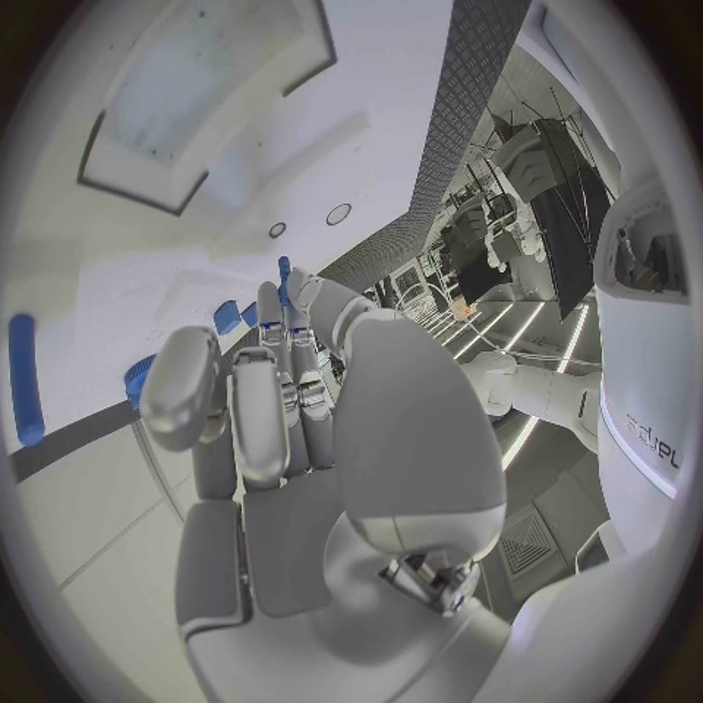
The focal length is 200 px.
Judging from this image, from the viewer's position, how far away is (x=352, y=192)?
134 mm

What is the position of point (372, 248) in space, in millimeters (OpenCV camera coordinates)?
(42, -124, 284)

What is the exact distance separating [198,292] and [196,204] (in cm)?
7.2

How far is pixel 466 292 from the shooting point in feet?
7.718

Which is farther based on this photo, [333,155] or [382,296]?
[382,296]

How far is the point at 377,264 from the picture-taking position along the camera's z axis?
39.4cm

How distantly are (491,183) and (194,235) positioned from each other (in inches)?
91.09

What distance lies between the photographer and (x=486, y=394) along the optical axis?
37.0 centimetres

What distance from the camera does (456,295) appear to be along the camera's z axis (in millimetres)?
2859

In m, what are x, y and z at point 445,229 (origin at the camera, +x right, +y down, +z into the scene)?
(1.246, -1.200, 2.082)

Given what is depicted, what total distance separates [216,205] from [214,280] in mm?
62

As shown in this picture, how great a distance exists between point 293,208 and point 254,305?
0.106 metres

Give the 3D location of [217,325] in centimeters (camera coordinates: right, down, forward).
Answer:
(-11.9, -1.8, 16.1)

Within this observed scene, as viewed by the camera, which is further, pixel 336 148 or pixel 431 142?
pixel 431 142

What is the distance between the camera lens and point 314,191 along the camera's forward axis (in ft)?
0.359

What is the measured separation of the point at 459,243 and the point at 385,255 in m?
2.346

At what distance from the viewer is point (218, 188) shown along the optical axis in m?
0.066

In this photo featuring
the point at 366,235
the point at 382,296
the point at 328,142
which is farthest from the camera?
the point at 382,296

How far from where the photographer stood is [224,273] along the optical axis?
0.125m

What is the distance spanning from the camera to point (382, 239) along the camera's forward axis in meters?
0.276

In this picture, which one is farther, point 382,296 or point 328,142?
point 382,296

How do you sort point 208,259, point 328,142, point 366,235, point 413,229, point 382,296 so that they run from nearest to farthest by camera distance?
1. point 328,142
2. point 208,259
3. point 366,235
4. point 413,229
5. point 382,296

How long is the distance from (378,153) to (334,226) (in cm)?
6.7
